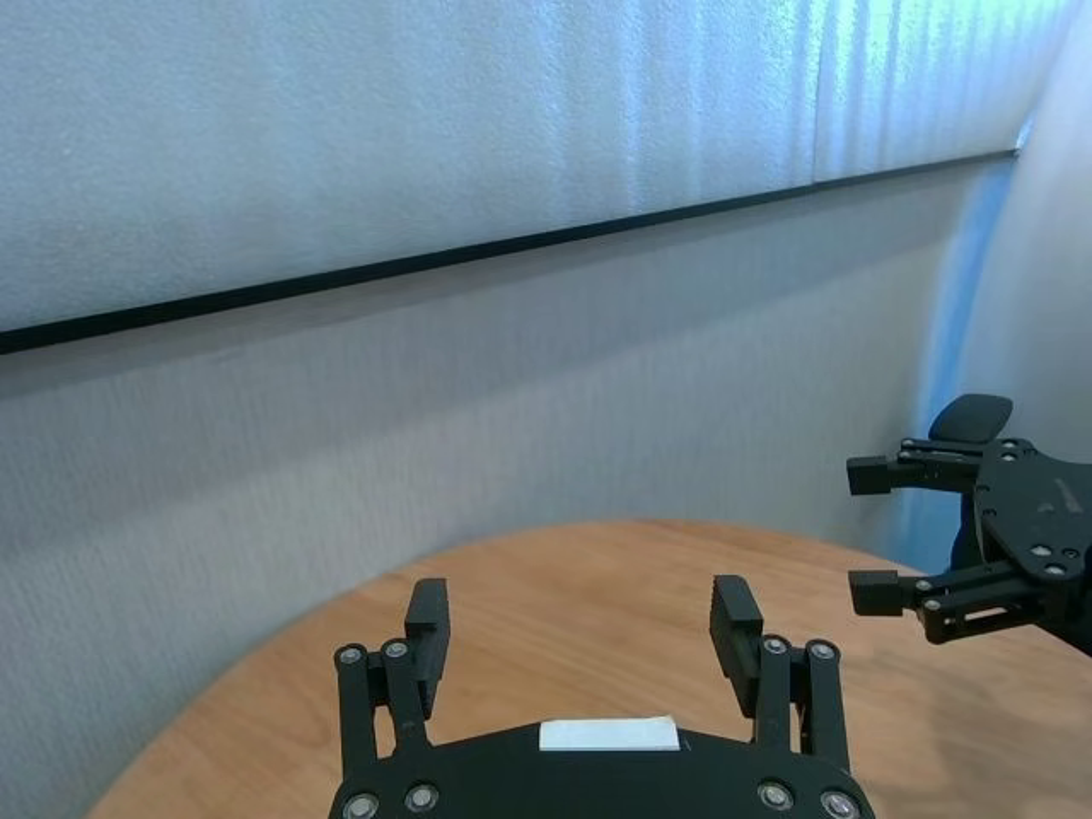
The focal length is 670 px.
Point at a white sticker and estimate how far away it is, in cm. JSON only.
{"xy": [563, 734], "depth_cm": 10.7}
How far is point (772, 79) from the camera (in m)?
0.676
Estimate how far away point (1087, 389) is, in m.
1.068
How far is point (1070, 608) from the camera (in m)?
0.238
